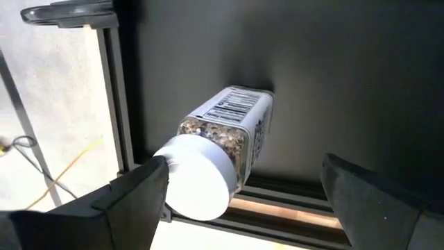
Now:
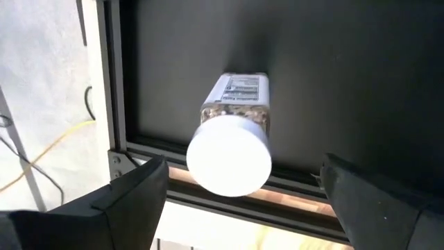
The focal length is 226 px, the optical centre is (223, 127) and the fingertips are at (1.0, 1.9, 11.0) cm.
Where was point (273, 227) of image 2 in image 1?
[289, 245]
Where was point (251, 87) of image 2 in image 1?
[245, 105]
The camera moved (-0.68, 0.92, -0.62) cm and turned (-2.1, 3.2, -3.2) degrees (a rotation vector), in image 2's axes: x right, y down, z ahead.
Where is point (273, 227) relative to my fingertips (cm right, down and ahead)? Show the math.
Match in image 1: (289, 245)
Lens distortion: small
Corrected for the turn = (289, 245) rotated by (2.1, -3.2, 3.2) degrees = (268, 236)
Disparity in y = 236 - 227 = 9 px, too small to triangulate
Estimated depth: about 28.8 cm
Right of the camera = (x - centre x) * depth / focal length = (273 - 223) * 28.8 / 226 = 6.4 cm
Down from the camera = (y - centre y) * depth / focal length = (227 - 127) * 28.8 / 226 = 12.7 cm
From the fingertips = (right, down, depth) - fingertips = (6.4, 12.7, 28.8) - (1.0, 1.9, 11.0) = (5.4, 10.8, 17.8) cm
Is that point where the fingertips would close? no
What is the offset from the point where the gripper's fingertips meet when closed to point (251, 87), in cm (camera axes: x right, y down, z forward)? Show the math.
Match in image 1: (245, 105)
Lens distortion: too large to triangulate
Estimated depth: about 17.4 cm
Right of the camera = (x - centre x) * depth / focal length = (251 - 223) * 17.4 / 226 = 2.2 cm
Down from the camera = (y - centre y) * depth / focal length = (87 - 127) * 17.4 / 226 = -3.1 cm
From the fingertips = (right, down, depth) - fingertips = (2.2, -3.1, 17.4) - (1.0, 1.9, 11.0) = (1.2, -5.0, 6.4) cm
Is that point where the fingertips would close? no
